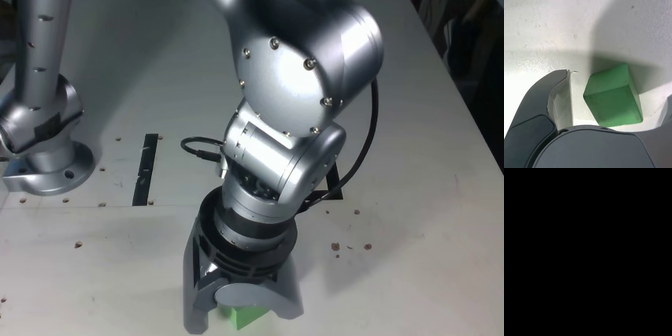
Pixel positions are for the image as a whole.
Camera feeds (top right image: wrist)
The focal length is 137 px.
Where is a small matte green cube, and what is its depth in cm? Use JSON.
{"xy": [614, 95], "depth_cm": 10.5}
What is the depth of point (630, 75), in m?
0.123
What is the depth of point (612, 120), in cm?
11.6
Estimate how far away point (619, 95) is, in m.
0.104
